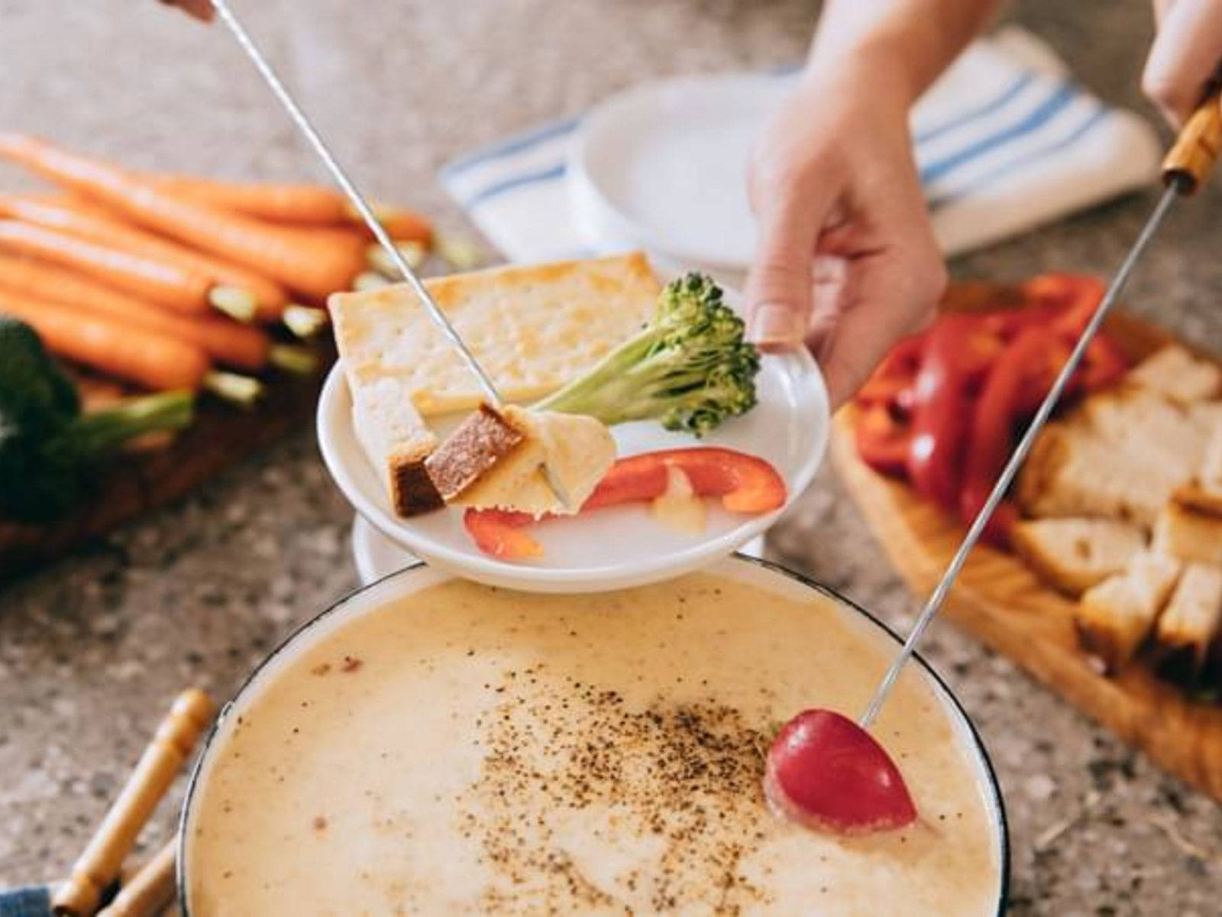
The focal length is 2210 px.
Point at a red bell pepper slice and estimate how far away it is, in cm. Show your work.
Position in the image: (639, 488)
Edges: (468, 532), (771, 466)
Apparent size = √((771 − 468)² + (532 − 466)²) = 310 px
Physical size ≈ 10.1 cm
Depth = focal length × physical size ÷ apparent size = 2210 × 10.1 ÷ 310 = 72.0 cm
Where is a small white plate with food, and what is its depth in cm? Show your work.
Position in the image: (571, 426)
Edges: (318, 415), (824, 437)
Apparent size = √((824 − 318)² + (437 − 415)²) = 506 px
Physical size ≈ 16.9 cm
Depth = focal length × physical size ÷ apparent size = 2210 × 16.9 ÷ 506 = 73.8 cm
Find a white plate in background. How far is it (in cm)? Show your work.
Position in the image: (675, 169)
Edges: (592, 242), (782, 76)
Apparent size = √((782 − 592)² + (242 − 76)²) = 252 px
Physical size ≈ 11.9 cm
Depth = focal length × physical size ÷ apparent size = 2210 × 11.9 ÷ 252 = 104.4 cm
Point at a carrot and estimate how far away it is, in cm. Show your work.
Position in the image: (296, 205)
Edges: (154, 180), (431, 229)
Apparent size = √((431 − 154)² + (229 − 180)²) = 281 px
Physical size ≈ 12.4 cm
Depth = focal length × physical size ÷ apparent size = 2210 × 12.4 ÷ 281 = 97.5 cm
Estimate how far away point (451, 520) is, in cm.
70.7
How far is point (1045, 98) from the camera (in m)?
1.146
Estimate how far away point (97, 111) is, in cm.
111.8
